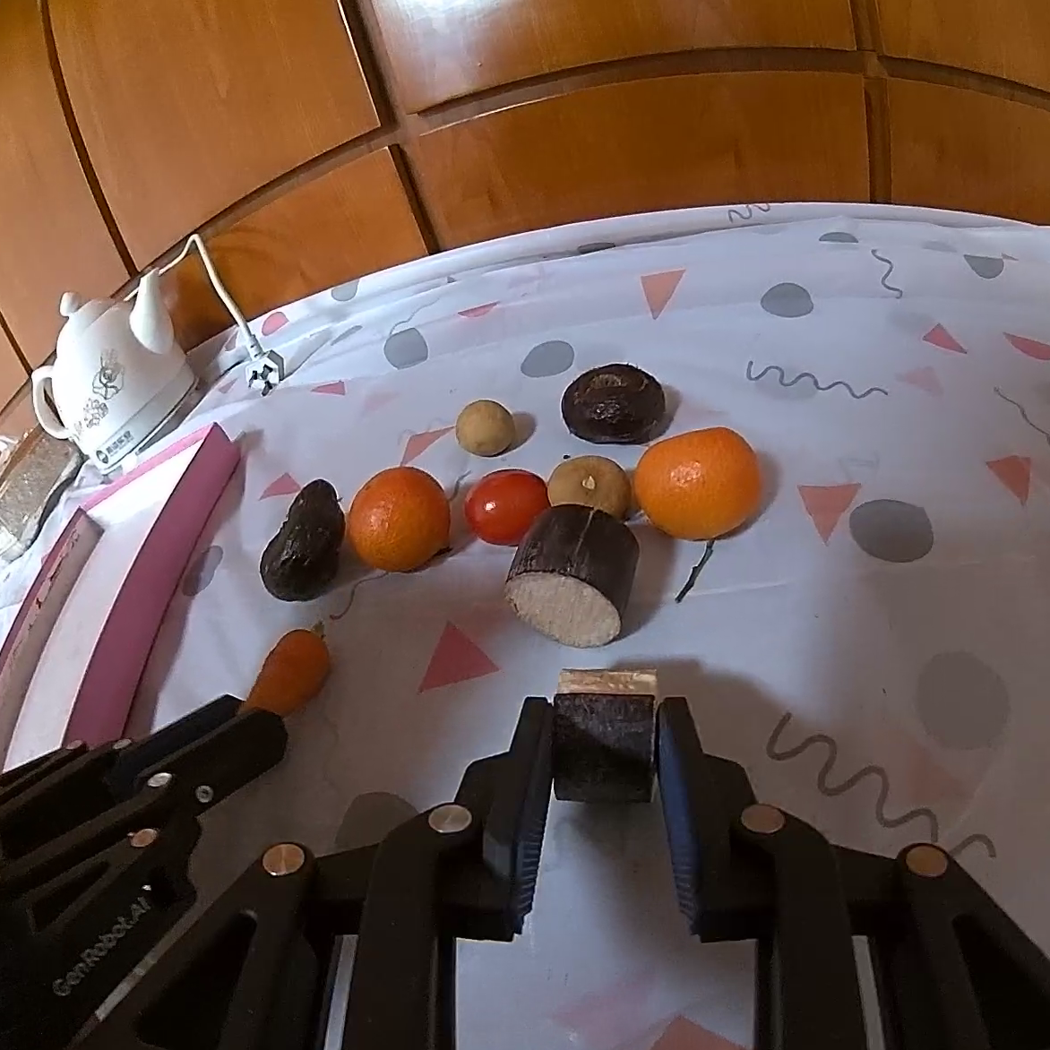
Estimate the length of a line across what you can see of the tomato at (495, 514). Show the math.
Real size ≈ 3.0 cm
Edge pixels: (476, 538), (530, 472)
Apparent size = √((530 - 476)² + (538 - 472)²) = 85 px
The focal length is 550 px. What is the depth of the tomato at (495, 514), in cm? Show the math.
Distance = focal length × real size / apparent size = 550 × 3.0 / 85 = 19.4 cm
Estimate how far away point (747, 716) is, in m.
0.14
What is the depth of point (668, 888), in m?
0.11
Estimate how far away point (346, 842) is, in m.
0.13
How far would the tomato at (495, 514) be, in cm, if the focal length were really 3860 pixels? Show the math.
Distance = focal length × real size / apparent size = 3860 × 3.0 / 85 = 136.2 cm
